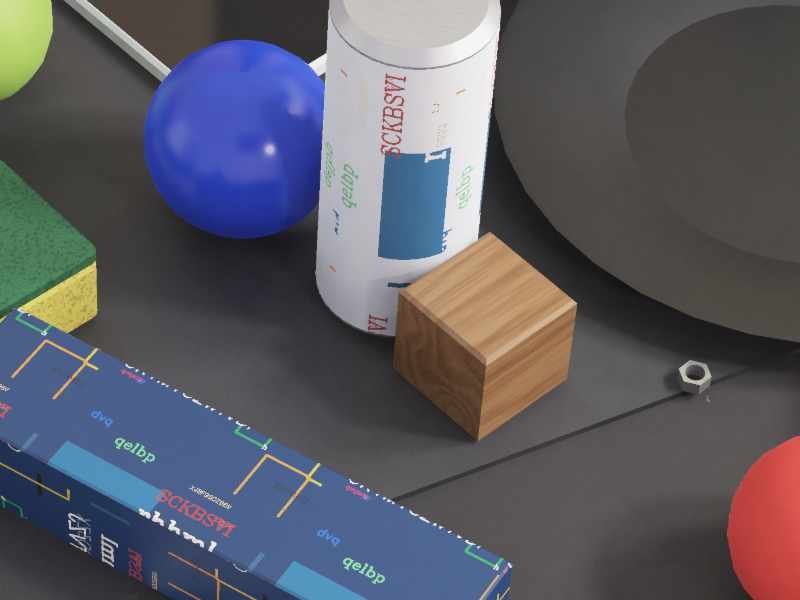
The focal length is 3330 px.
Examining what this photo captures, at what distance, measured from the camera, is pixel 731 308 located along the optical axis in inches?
43.52

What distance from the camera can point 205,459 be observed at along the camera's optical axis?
102.5cm

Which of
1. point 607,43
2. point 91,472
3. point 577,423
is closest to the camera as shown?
point 91,472

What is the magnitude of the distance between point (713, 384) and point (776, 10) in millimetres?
177

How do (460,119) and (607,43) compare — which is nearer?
(460,119)

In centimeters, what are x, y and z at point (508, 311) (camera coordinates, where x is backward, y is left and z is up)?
(-106.6, -3.5, -0.4)

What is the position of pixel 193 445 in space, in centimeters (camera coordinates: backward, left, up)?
(-102.9, 6.4, -4.5)

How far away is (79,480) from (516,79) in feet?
0.80

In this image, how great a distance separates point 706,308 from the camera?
110.3 centimetres

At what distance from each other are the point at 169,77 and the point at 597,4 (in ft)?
0.59

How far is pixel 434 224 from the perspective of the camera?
41.95 inches

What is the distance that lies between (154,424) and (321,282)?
0.10 metres

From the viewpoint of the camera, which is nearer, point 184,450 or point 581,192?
point 184,450

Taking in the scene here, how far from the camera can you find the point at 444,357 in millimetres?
1069

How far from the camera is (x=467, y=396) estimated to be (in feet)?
3.51

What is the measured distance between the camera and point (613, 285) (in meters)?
1.13

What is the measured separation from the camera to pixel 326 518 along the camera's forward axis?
1.01 metres
